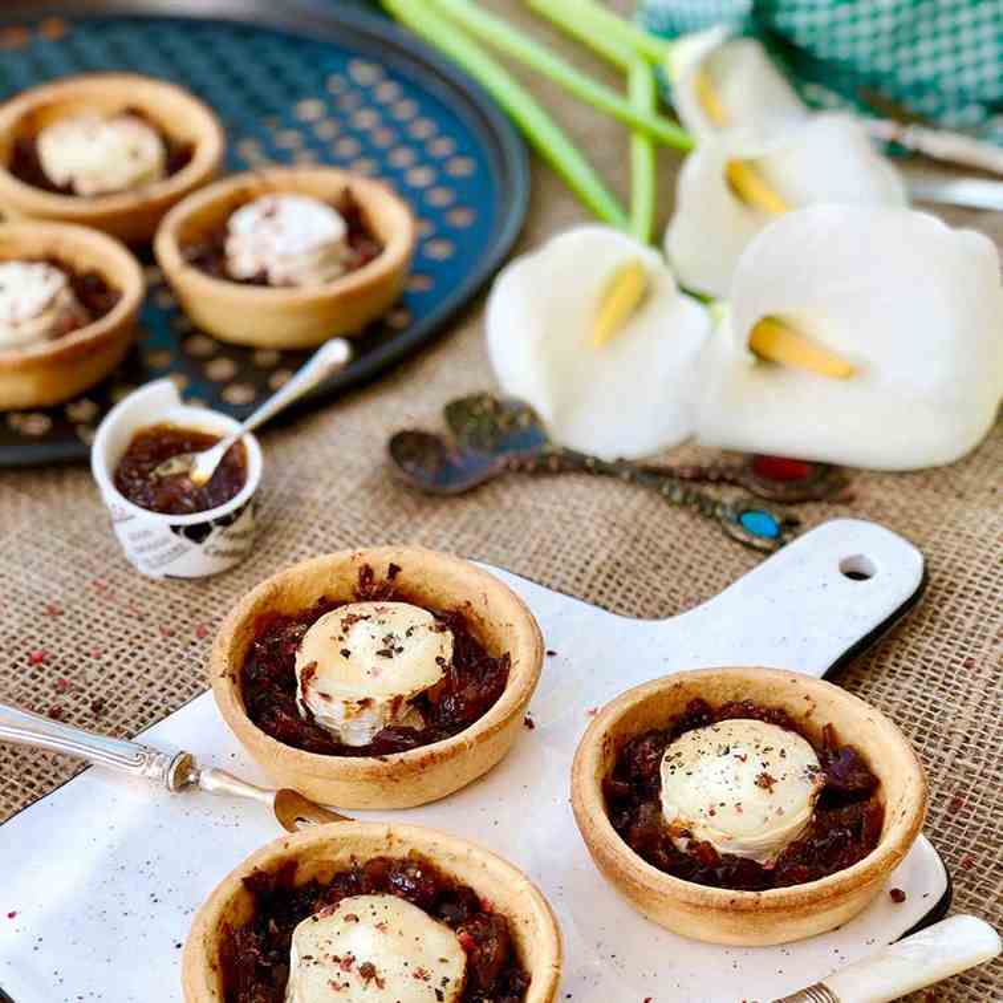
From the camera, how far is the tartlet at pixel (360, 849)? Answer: 51.7 cm
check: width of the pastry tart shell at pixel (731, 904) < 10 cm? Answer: yes
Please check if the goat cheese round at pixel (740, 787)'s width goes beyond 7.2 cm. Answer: no
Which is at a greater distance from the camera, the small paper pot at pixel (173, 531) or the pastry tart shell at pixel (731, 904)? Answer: the small paper pot
